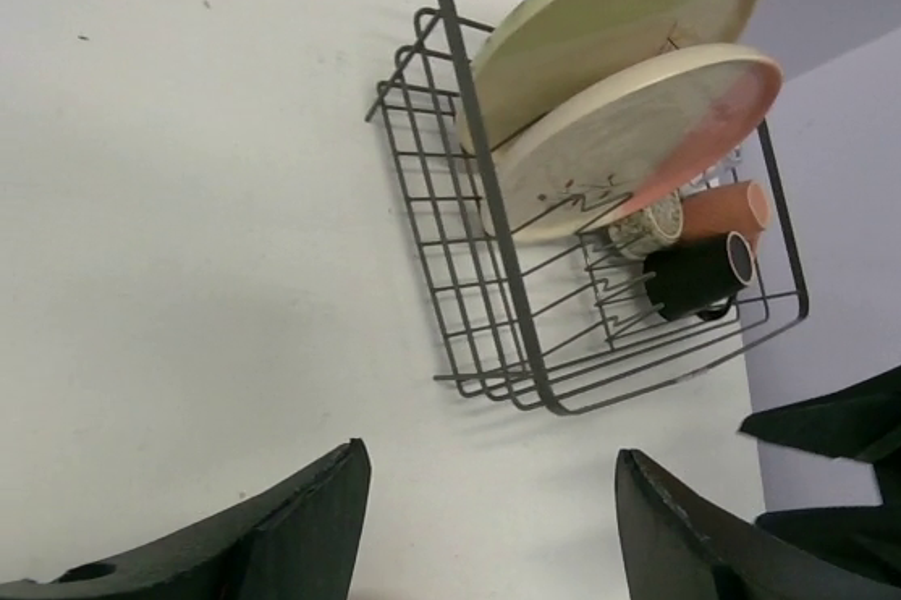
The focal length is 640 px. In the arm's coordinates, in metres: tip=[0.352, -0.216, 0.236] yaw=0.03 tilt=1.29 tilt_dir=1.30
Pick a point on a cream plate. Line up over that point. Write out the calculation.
Cream plate: at (562, 41)
Where the gripper would land: (170, 505)
Gap right in the picture ≈ 0.127 m
Gap up in the picture ≈ 0.267 m
Picture right, in the arm's axes = (cos(yaw), sin(yaw)) = (cos(0.03), sin(0.03)) = (1.000, 0.030)
Picture up, in the arm's axes = (-sin(yaw), cos(yaw)) = (-0.030, 1.000)
Move = gap right · picture right + gap up · picture up = 0.127 · (1.000, 0.030) + 0.267 · (-0.030, 1.000) = (0.119, 0.271) m
Goal = tip + move = (0.352, -0.216) + (0.119, 0.271) = (0.471, 0.055) m
Distance to move = √(0.119² + 0.271²) = 0.296 m
Lined up already (within 0.02 m)? 0.296 ≥ 0.02, so no
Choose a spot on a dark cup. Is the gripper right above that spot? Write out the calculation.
Dark cup: at (699, 274)
Where the gripper would land: (170, 505)
Gap right in the picture ≈ 0.364 m
Gap up in the picture ≈ 0.219 m
Picture right, in the arm's axes = (cos(yaw), sin(yaw)) = (cos(0.03), sin(0.03)) = (1.000, 0.030)
Picture up, in the arm's axes = (-sin(yaw), cos(yaw)) = (-0.030, 1.000)
Move = gap right · picture right + gap up · picture up = 0.364 · (1.000, 0.030) + 0.219 · (-0.030, 1.000) = (0.357, 0.230) m
Goal = tip + move = (0.352, -0.216) + (0.357, 0.230) = (0.709, 0.014) m
Distance to move = √(0.357² + 0.230²) = 0.425 m
Lined up (within 0.02 m)? 0.425 ≥ 0.02, so no
